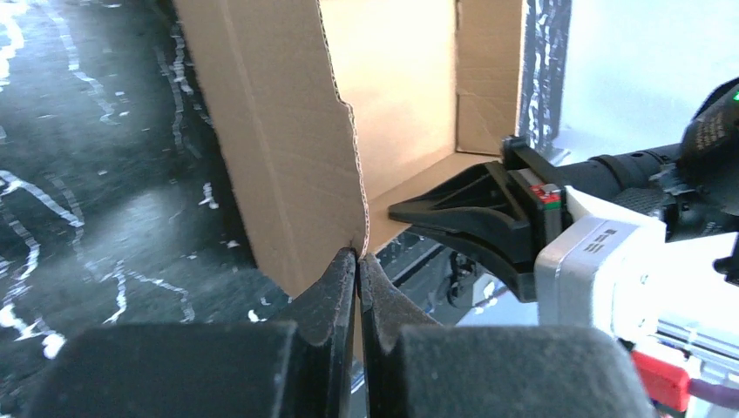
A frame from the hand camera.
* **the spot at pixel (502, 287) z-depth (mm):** 587
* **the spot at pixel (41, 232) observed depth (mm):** 165
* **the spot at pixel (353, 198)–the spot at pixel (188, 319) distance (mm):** 154
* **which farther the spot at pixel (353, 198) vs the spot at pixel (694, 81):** spot at pixel (694, 81)
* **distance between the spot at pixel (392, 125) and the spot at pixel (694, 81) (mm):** 498
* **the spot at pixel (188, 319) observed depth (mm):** 226
